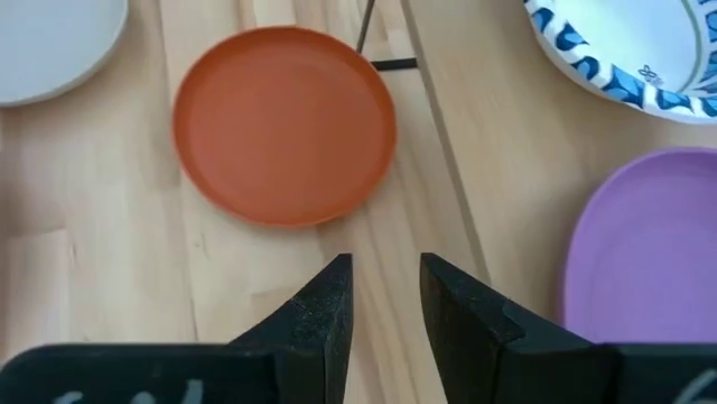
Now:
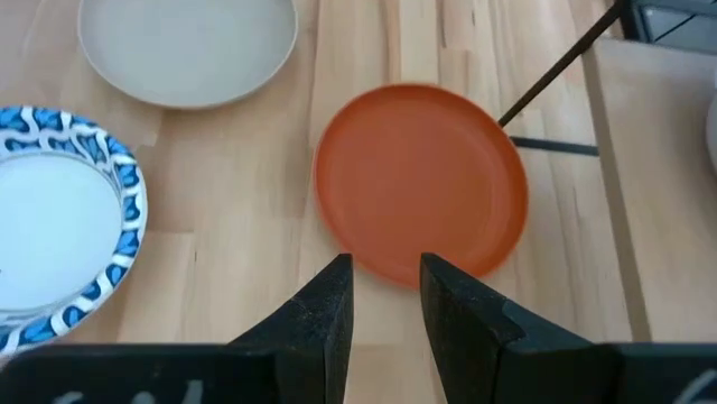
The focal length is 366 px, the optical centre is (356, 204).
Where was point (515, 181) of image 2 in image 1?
[386, 103]
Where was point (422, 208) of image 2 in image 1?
[300, 149]
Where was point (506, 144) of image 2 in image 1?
[370, 70]
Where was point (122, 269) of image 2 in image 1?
out of view
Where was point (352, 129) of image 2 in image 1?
[211, 87]
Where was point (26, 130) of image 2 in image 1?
out of view
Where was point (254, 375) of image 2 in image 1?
on the gripper
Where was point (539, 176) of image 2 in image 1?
[414, 95]
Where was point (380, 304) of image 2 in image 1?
[275, 251]
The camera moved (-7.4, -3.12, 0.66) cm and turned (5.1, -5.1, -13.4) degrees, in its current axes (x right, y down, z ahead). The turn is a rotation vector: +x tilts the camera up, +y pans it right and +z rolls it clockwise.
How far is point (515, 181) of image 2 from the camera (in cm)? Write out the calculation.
In image 1: (386, 103)
Lens distortion: small
Corrected for the turn = (386, 103) rotated by (-5.1, 5.1, 13.4) degrees = (437, 149)
Shift in x = 437 - 515 = -78 px
Pixels from centre = 437 - 356 = 81 px
Depth = (focal length * move right - pixels from centre * move ahead) / shift = (366 * (-7.4) - 81 * 0.66) / (-78) = (-2708.4 - 53.46) / (-78) = -2761.86 / (-78) = 35.4 cm
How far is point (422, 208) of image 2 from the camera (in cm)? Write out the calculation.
In image 1: (300, 149)
Lens distortion: small
Corrected for the turn = (300, 149) rotated by (-5.1, 5.1, 13.4) degrees = (343, 175)
Shift in x = 343 - 422 = -79 px
Pixels from centre = 343 - 356 = -13 px
Depth = (focal length * move right - pixels from centre * move ahead) / shift = (366 * (-7.4) - (-13) * 0.66) / (-79) = (-2708.4 - (-8.58)) / (-79) = -2699.82 / (-79) = 34.2 cm
